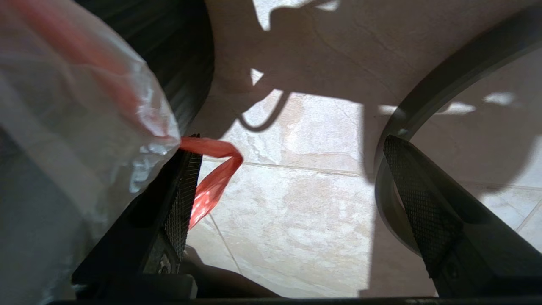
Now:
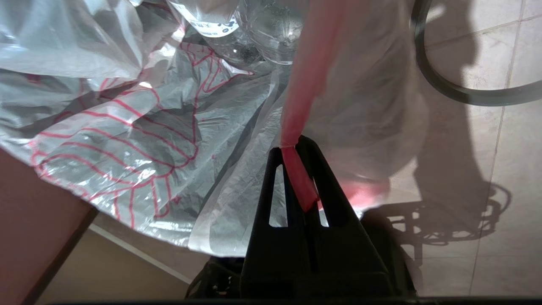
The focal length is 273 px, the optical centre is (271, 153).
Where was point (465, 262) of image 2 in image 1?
out of view
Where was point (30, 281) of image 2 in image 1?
out of view
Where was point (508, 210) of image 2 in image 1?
out of view
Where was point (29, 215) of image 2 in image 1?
out of view
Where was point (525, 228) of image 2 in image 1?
out of view
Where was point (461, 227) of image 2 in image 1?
out of view
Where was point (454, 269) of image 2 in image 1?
out of view
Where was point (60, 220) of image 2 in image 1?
out of view
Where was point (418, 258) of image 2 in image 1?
out of view
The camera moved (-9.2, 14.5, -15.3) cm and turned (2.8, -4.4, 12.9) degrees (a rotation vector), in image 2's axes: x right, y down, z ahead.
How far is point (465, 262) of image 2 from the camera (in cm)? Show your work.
Same point in image 1: out of view, so can't triangulate
Depth ≈ 69.4 cm
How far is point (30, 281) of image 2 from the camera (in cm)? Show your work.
Same point in image 1: out of view, so can't triangulate
Depth ≈ 59.5 cm
